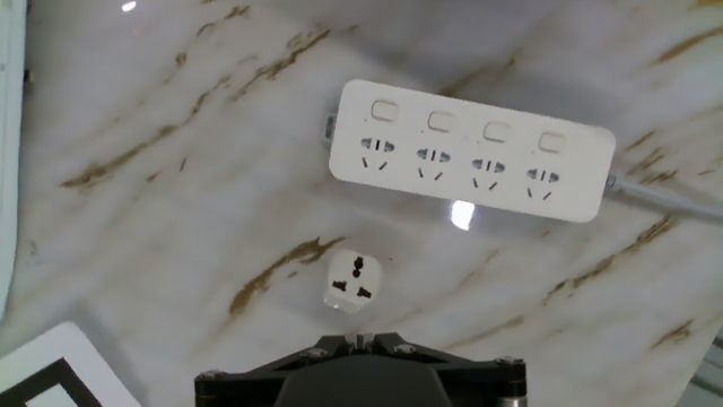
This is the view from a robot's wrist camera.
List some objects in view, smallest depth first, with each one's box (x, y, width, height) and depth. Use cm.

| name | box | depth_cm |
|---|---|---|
| white power strip | [0, 0, 27, 319] | 36.4 |
| white power strip | [330, 80, 286, 142] | 36.8 |
| white plug adapter | [324, 250, 58, 63] | 37.9 |
| black and white marker board | [0, 322, 140, 85] | 40.2 |

